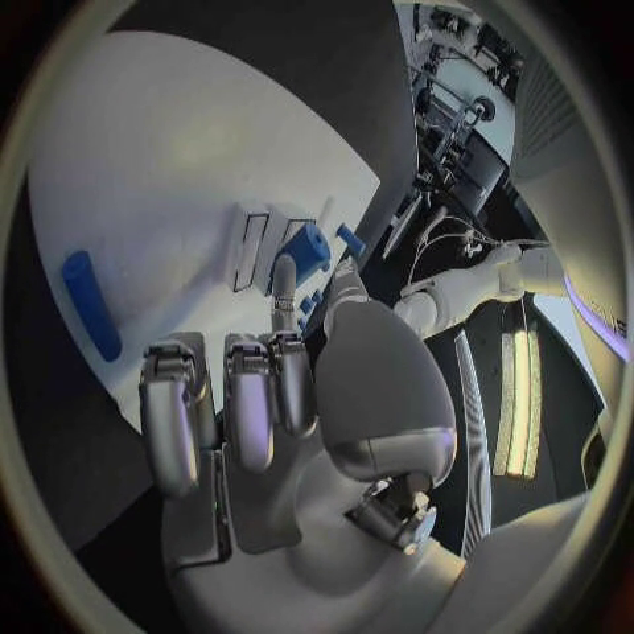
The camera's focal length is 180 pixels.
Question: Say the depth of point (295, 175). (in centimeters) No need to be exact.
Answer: Around 12cm.

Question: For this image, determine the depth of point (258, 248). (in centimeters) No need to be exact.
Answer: Around 13cm.

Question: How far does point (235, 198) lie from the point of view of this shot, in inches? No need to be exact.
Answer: Around 4in.

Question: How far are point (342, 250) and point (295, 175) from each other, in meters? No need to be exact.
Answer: Around 0.23m.

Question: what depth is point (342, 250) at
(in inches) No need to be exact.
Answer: Around 13in.

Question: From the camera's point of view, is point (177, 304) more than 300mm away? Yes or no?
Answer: No.

